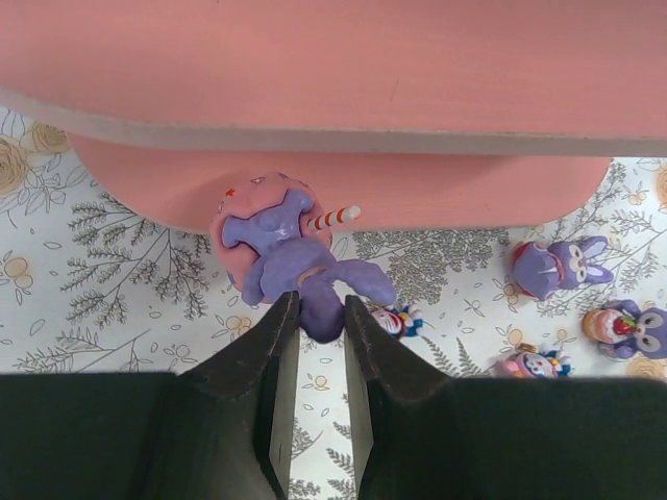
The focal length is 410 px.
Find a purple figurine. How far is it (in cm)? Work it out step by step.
Pixel: (559, 266)
Opposite edges: (560, 241), (564, 289)
Span in pixels = √((564 - 560)² + (289 - 241)²) = 48 px
Physical span ≈ 3.6 cm
Depth = focal length × physical span / span in pixels = 410 × 3.6 / 48 = 30.8 cm
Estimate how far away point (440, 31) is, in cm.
10.3
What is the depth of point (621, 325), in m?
0.30
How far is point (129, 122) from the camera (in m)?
0.09
